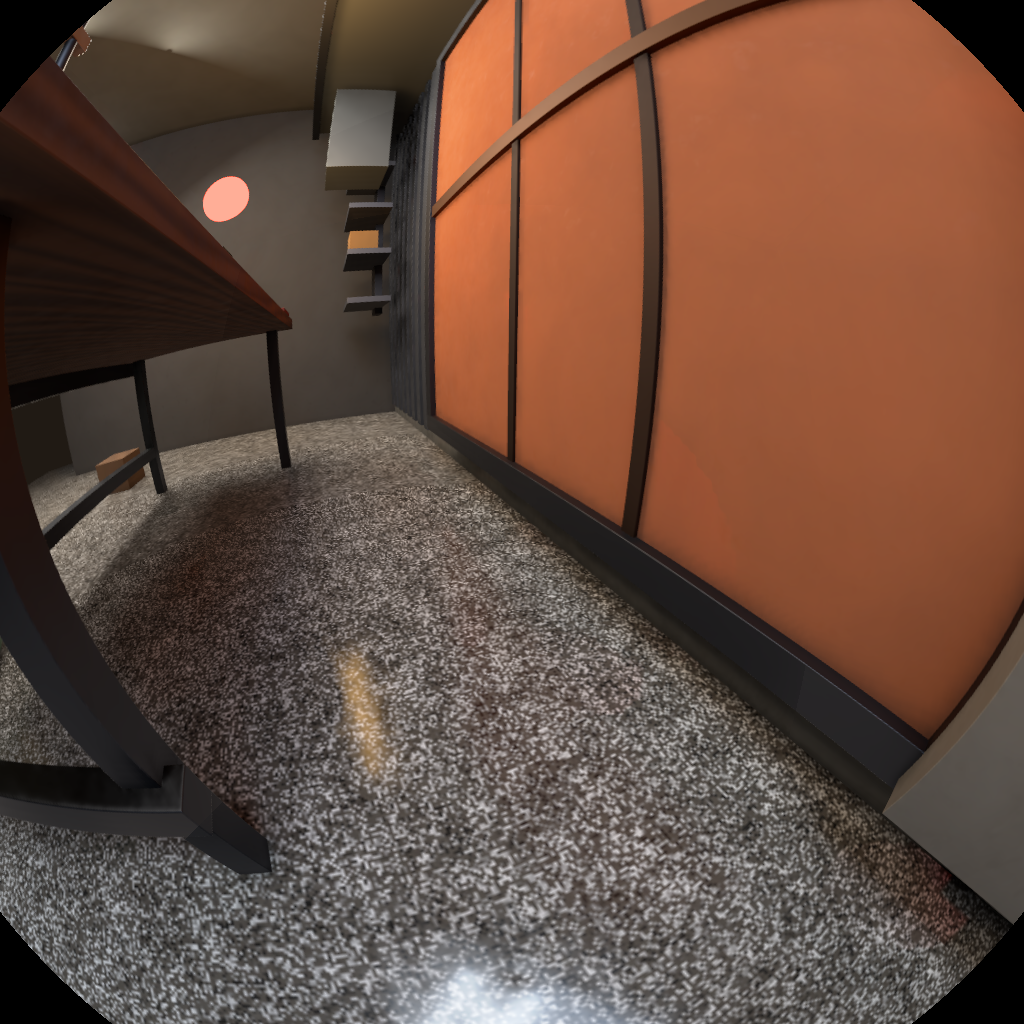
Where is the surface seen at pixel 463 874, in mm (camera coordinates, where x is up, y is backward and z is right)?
(-504, -377, -67)

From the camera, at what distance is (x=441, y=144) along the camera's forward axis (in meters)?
1.281

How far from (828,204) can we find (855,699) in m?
0.638

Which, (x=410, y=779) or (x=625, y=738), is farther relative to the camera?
(x=625, y=738)

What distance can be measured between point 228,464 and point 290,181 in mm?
2618

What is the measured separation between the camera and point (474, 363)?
4.444 ft

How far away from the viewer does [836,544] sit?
384 mm

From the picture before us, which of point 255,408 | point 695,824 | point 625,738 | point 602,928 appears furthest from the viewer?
point 255,408

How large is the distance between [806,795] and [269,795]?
0.918m

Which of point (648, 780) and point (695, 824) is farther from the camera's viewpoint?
point (648, 780)

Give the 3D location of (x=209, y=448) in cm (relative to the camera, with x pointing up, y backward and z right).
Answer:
(52.9, -255.6, -252.1)

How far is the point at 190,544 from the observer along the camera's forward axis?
1.163 m

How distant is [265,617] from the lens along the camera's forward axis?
0.858 metres

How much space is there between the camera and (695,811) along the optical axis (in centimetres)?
44.8

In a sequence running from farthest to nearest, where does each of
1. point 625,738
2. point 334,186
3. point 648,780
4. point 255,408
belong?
point 255,408 > point 334,186 > point 625,738 > point 648,780

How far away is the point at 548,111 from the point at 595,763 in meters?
1.435

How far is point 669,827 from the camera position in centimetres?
43.0

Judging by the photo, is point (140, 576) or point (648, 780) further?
point (140, 576)

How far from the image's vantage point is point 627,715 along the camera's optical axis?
65.0 centimetres

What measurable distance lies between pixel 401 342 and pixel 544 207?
2278mm

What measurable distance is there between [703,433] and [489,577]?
0.705m

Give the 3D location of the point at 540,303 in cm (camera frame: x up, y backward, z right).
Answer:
(53.2, -90.2, 7.3)

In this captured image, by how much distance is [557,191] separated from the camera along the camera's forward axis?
71.9cm
